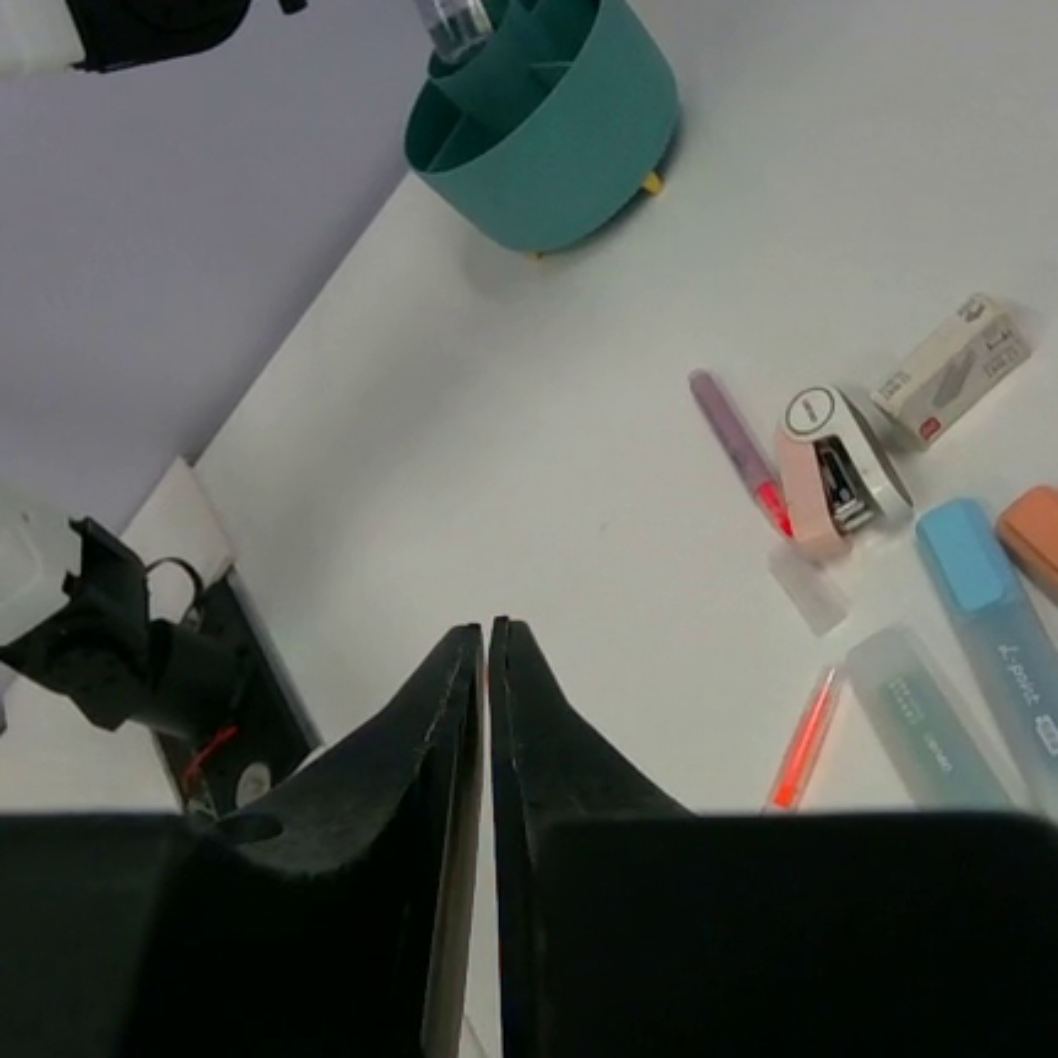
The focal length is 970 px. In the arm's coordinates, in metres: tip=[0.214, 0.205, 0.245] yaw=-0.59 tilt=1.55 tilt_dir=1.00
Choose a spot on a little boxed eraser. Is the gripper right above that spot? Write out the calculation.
Little boxed eraser: pixel (978, 347)
Going straight down, the gripper lands at: (976, 939)
Gap right in the image ≈ 0.067 m
Gap up in the image ≈ 0.182 m
Image right, in the arm's axes = (cos(yaw), sin(yaw)) = (cos(-0.59), sin(-0.59)) = (0.831, -0.556)
Image up, in the arm's axes = (-sin(yaw), cos(yaw)) = (0.556, 0.831)
Move = gap right × image right + gap up × image up = 0.067 × (0.831, -0.556) + 0.182 × (0.556, 0.831) = (0.157, 0.114) m
New position = tip + move = (0.214, 0.205) + (0.157, 0.114) = (0.371, 0.319) m
Distance to move = √(0.157² + 0.114²) = 0.194 m
Lined up (within 0.02 m)? 0.194 ≥ 0.02, so no
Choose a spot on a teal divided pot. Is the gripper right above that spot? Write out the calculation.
Teal divided pot: pixel (543, 133)
Going straight down, the gripper lands at: (976, 939)
Gap right in the image ≈ -0.071 m
Gap up in the image ≈ 0.383 m
Image right, in the arm's axes = (cos(yaw), sin(yaw)) = (cos(-0.59), sin(-0.59)) = (0.831, -0.556)
Image up, in the arm's axes = (-sin(yaw), cos(yaw)) = (0.556, 0.831)
Move = gap right × image right + gap up × image up = -0.071 × (0.831, -0.556) + 0.383 × (0.556, 0.831) = (0.154, 0.358) m
New position = tip + move = (0.214, 0.205) + (0.154, 0.358) = (0.368, 0.563) m
Distance to move = √(0.154² + 0.358²) = 0.390 m
Lined up (within 0.02 m)? 0.390 ≥ 0.02, so no
